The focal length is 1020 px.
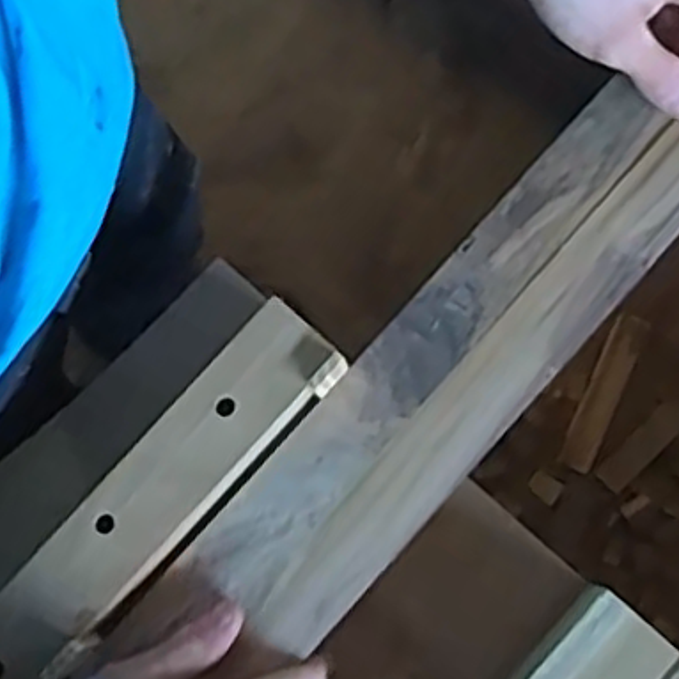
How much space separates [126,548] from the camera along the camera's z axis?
1.528ft

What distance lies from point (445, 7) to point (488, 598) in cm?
111.1

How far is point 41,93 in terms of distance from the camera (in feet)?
1.457

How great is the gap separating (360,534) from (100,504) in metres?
0.123

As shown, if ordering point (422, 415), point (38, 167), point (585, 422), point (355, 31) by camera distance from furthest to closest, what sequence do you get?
1. point (355, 31)
2. point (585, 422)
3. point (422, 415)
4. point (38, 167)

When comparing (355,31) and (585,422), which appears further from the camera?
(355,31)

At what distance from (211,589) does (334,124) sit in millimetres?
1020

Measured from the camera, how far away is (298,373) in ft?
1.559

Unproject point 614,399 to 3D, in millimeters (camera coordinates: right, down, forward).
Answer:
(355, 78, 1308)

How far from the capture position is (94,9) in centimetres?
47.9

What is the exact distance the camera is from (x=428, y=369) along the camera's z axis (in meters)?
0.496

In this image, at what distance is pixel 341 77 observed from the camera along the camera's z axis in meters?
1.438

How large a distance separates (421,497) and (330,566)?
2.16 inches

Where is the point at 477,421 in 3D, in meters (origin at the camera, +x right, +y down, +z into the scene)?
(0.067, 0.040, 0.493)

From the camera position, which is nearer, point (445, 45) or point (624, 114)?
point (624, 114)

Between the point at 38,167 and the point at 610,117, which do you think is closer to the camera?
the point at 38,167

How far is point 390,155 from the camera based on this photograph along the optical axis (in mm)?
1380

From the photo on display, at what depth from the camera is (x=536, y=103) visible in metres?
1.344

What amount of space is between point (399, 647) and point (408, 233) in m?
0.897

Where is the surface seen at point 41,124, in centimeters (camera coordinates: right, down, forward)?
(-12.7, -9.2, 44.3)

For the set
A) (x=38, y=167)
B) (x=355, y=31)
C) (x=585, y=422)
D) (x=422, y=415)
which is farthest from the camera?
(x=355, y=31)

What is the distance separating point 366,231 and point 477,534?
88.2 cm

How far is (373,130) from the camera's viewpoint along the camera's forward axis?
4.599 feet
